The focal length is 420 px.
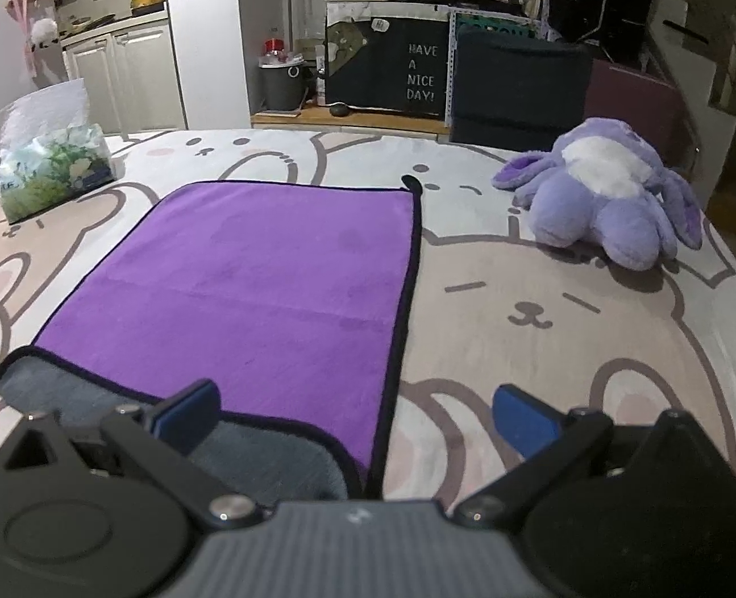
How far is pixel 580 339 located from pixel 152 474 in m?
0.30

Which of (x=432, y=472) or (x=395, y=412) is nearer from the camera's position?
(x=432, y=472)

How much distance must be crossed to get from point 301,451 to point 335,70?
2102 mm

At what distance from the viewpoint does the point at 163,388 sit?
25.5 cm

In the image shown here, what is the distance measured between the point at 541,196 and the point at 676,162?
6.740 ft

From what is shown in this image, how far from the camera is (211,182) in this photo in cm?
45.7

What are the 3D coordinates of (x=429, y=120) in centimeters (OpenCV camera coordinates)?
(30.9, -88.7, 196.0)

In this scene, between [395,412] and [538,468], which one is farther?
[395,412]

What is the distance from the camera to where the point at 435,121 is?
194.9 centimetres

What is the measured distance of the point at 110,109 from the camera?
215.4cm

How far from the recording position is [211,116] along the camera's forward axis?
2.08 meters

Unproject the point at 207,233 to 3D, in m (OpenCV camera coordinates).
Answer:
(-0.154, -0.062, 0.382)

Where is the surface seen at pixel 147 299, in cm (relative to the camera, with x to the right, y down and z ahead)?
(-18.1, 0.1, 31.5)

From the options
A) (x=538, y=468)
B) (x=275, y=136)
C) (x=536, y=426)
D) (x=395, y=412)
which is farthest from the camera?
(x=275, y=136)

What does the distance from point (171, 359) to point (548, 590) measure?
0.927ft

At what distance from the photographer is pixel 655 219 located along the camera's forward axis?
1.063 feet

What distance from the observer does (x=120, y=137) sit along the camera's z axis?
61.4cm

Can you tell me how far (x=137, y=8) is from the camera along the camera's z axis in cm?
169.7

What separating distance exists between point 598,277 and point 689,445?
317 millimetres

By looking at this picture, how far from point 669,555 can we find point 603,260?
0.38 metres

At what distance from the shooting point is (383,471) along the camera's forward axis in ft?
0.73

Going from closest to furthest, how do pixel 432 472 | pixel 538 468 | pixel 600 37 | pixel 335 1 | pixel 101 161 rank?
pixel 538 468, pixel 432 472, pixel 101 161, pixel 600 37, pixel 335 1

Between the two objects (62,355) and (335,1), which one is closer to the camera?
(62,355)
